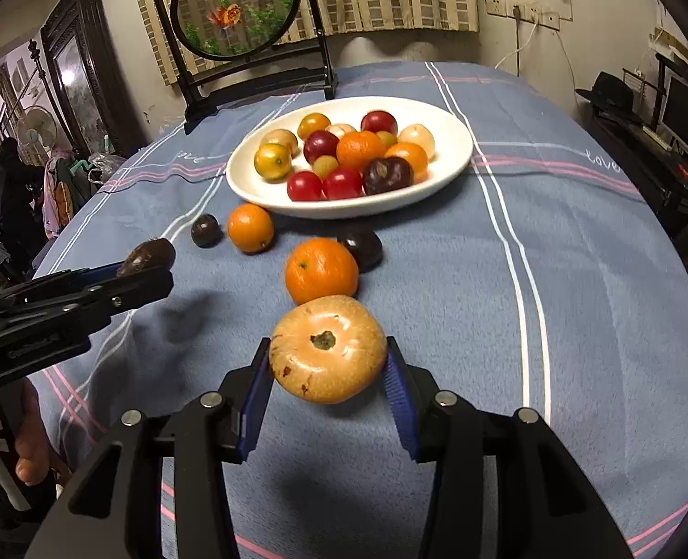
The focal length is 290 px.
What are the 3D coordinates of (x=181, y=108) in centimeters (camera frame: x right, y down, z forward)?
(-87.4, -92.5, 115.8)

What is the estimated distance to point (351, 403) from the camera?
0.453 ft

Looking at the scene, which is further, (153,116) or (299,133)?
(153,116)

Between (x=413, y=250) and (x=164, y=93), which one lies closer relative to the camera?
(x=413, y=250)

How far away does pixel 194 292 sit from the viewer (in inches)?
8.01

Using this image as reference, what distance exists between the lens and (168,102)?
1128 mm

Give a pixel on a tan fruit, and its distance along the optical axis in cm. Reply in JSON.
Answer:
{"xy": [329, 355], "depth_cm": 9.8}

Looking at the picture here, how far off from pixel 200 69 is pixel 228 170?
47.26 inches

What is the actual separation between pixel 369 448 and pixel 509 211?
20.1cm

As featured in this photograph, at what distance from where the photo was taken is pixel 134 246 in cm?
26.3

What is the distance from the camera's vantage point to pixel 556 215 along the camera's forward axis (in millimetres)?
189

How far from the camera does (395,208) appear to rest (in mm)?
206

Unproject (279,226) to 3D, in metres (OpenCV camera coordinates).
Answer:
(-0.055, -0.046, 0.236)

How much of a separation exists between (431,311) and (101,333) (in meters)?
0.278

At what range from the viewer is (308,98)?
490mm

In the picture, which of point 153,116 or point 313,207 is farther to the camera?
point 153,116

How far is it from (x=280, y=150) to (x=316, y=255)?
0.499 feet

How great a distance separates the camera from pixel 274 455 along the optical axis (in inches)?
4.85
